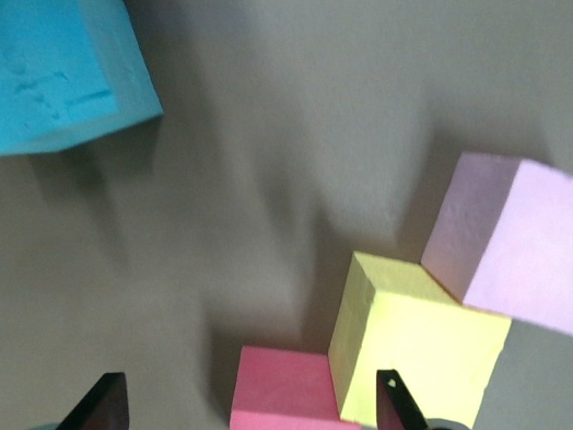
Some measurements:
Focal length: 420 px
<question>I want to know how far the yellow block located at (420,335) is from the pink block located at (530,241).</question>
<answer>5.8 cm</answer>
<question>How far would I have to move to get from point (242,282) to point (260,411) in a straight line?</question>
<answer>7.0 cm</answer>
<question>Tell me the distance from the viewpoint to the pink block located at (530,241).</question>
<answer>17.0 cm</answer>
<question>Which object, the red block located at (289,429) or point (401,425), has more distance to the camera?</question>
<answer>The red block located at (289,429)</answer>
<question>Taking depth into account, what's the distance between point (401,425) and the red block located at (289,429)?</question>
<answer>8.5 cm</answer>
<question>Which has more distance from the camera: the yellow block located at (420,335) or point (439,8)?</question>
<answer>Point (439,8)</answer>
